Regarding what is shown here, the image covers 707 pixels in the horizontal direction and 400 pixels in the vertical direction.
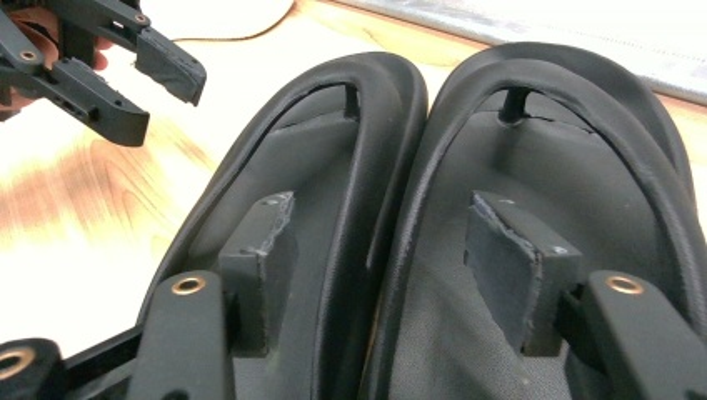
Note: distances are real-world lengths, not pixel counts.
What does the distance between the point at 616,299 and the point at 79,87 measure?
0.645 ft

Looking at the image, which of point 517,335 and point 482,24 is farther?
point 482,24

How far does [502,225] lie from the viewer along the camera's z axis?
81 millimetres

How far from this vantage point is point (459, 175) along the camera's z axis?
0.576 feet

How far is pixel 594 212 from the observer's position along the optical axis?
0.148 metres

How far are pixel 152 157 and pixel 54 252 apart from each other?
8.8cm

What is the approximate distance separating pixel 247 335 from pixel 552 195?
14.5cm

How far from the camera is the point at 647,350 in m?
0.052

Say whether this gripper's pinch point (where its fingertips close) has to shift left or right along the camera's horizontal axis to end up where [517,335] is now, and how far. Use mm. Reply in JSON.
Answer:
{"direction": "right", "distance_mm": 24}

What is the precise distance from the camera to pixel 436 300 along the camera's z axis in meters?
0.146

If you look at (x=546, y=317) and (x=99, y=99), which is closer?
(x=546, y=317)

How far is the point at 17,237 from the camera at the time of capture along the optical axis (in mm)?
257

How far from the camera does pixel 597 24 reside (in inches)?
9.05

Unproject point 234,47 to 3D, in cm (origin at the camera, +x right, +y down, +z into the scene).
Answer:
(-11.2, -14.4, 34.1)

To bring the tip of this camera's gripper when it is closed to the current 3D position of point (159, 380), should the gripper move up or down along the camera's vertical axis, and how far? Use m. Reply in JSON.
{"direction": "down", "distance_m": 0.017}

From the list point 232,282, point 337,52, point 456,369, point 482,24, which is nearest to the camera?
point 232,282

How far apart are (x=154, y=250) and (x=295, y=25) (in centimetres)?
23.5

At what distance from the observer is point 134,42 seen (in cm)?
19.7

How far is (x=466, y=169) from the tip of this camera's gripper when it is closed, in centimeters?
8.3

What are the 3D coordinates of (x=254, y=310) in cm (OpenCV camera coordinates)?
(-1.9, 2.1, 6.9)

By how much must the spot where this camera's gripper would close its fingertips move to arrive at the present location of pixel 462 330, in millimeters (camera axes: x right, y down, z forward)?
(34, 44, 27)

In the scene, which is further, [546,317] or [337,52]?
[337,52]

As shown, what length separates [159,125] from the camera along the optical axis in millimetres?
295

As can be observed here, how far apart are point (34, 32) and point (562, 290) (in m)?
0.270

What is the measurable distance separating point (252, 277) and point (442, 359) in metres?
0.098

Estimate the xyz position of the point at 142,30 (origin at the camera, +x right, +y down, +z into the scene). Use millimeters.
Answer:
(-111, -90, 191)

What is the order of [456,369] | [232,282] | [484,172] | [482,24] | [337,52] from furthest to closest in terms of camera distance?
[337,52] > [482,24] > [484,172] > [456,369] > [232,282]
